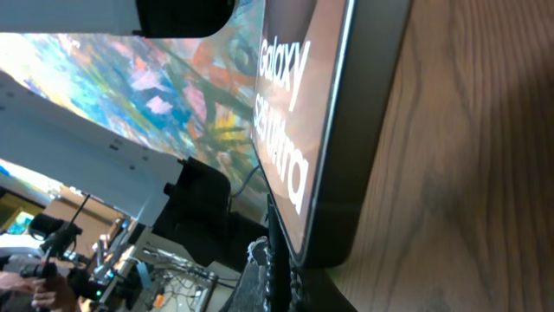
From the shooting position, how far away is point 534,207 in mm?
180

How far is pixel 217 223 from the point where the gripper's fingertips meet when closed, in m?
0.22

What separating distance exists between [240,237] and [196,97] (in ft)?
2.90

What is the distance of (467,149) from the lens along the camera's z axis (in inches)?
9.54

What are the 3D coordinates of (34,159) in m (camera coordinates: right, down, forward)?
(-0.207, 0.004, 0.239)

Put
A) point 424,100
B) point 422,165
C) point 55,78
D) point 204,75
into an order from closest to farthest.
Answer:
1. point 422,165
2. point 424,100
3. point 204,75
4. point 55,78

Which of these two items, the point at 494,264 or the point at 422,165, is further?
the point at 422,165

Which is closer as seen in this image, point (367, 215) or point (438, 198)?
point (438, 198)

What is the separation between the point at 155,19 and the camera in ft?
0.59

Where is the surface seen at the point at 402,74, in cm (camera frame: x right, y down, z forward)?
(17.6, -10.9, 38.3)

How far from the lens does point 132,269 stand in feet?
4.11

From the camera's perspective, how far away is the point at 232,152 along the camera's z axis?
134.0cm

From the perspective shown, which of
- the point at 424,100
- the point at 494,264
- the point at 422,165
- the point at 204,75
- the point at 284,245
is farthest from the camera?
the point at 204,75

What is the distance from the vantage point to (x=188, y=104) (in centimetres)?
115.2

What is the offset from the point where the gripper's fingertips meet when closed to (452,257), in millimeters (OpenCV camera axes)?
(130, 40, 108)

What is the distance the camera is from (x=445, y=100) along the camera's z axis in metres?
0.29

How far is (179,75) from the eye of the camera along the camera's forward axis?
1033mm

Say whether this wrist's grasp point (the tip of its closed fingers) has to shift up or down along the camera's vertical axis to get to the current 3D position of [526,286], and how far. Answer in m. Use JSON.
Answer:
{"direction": "down", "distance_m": 0.042}

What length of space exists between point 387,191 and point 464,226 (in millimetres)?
86

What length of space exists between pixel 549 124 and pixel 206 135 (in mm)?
1208

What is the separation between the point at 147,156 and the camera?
290 millimetres

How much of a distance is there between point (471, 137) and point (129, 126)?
60.06 inches

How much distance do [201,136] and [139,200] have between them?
1072 mm

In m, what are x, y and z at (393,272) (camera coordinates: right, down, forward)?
(0.099, 0.098, 0.233)

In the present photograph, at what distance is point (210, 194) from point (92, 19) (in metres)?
0.19

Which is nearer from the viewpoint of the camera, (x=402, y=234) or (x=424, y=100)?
(x=402, y=234)

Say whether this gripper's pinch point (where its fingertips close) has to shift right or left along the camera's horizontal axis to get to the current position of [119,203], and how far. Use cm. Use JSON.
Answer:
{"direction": "left", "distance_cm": 14.8}
